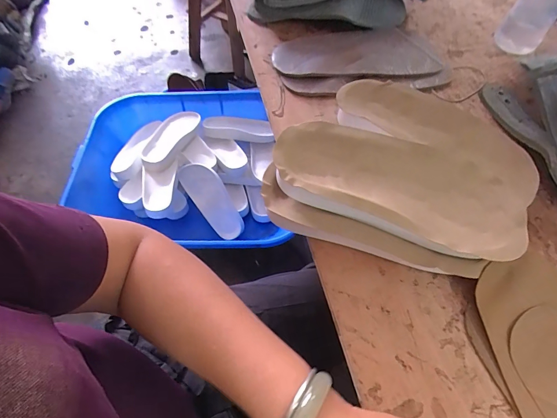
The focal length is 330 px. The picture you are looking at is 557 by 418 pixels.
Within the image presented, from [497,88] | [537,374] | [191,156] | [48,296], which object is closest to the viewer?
[48,296]

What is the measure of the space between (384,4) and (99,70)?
59.64 inches

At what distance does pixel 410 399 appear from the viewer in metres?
0.290

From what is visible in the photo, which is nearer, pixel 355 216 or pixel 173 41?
pixel 355 216

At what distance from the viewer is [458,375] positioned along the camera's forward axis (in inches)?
11.75

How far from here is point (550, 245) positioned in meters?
0.363

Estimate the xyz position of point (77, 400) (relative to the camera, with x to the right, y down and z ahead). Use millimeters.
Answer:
(-108, 103, 178)

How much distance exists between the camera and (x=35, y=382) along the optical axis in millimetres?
164

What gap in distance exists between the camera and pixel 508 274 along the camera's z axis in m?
0.318

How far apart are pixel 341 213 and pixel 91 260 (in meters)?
0.224

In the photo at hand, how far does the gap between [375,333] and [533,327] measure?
143 mm

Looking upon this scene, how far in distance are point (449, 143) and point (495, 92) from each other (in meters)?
0.151

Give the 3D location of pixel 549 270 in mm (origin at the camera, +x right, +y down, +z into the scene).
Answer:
(266, 60, 325)

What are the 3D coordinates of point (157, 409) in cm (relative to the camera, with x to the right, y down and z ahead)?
(-10.7, 17.7, 29.3)

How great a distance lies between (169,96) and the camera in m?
1.021

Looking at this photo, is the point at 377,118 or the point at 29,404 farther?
the point at 377,118

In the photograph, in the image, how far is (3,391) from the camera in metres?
0.152

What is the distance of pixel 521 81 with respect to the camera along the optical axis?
489 mm

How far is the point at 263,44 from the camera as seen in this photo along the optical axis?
0.529 meters

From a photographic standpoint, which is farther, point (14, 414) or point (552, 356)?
point (552, 356)

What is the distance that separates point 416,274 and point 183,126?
2.733 ft

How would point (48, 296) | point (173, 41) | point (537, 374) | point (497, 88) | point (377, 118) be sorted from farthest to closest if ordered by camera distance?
1. point (173, 41)
2. point (497, 88)
3. point (377, 118)
4. point (537, 374)
5. point (48, 296)

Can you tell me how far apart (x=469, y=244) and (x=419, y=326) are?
91mm
